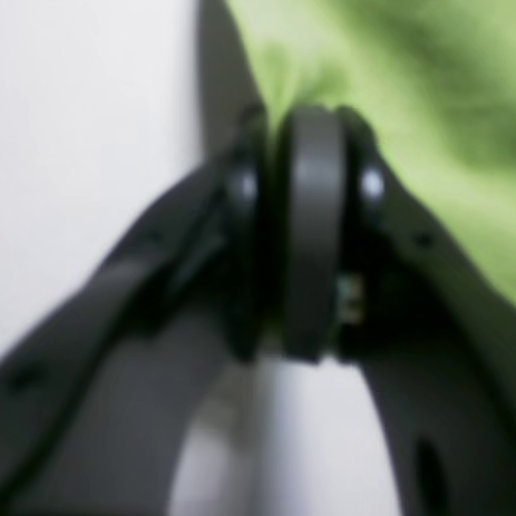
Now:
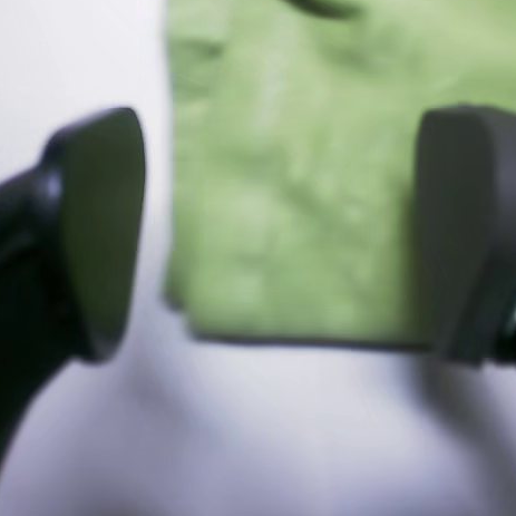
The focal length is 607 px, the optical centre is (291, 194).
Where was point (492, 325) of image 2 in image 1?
on the gripper
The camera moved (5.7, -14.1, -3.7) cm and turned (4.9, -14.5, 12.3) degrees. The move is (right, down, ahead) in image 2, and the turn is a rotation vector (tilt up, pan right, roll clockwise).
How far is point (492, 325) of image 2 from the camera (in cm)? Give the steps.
In image 1: it moves with the camera, so can't triangulate
Depth by eye ~ 8.7 cm
